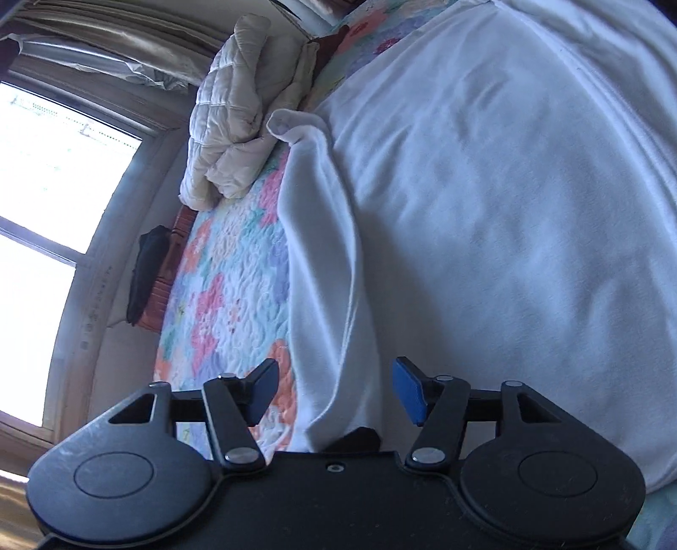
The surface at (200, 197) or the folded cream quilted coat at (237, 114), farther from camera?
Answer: the surface at (200, 197)
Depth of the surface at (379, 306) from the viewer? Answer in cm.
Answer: 22.3 centimeters
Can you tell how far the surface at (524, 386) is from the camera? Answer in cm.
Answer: 8.4 centimeters
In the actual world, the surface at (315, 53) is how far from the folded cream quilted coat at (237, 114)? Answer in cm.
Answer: 24.7 centimeters
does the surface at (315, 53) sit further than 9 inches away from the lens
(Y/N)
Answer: Y
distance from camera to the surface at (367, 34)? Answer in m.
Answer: 0.421 meters
